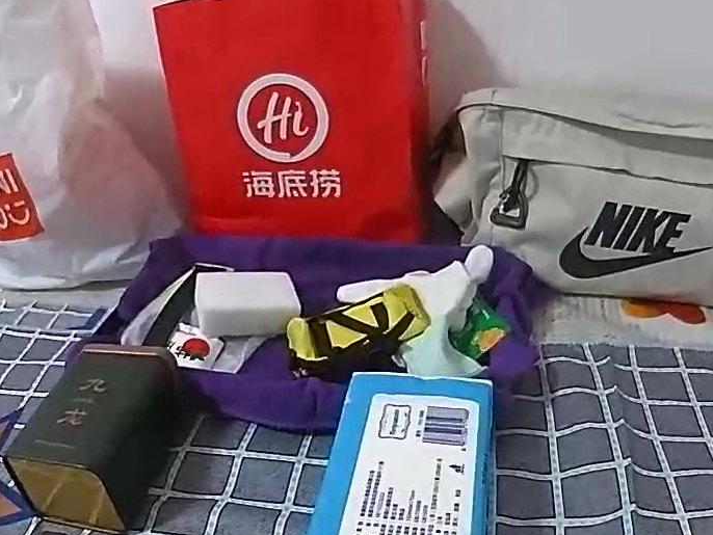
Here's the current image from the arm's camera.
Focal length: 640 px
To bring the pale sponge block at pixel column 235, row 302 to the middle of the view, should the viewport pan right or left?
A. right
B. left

B

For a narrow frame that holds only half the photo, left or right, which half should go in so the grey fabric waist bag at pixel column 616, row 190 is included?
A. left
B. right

B

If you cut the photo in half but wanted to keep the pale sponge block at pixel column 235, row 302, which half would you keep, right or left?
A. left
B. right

A

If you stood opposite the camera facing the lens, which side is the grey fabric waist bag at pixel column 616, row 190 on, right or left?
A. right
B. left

B

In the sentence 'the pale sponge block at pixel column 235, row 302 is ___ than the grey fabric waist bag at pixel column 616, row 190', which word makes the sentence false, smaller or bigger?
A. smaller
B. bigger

B

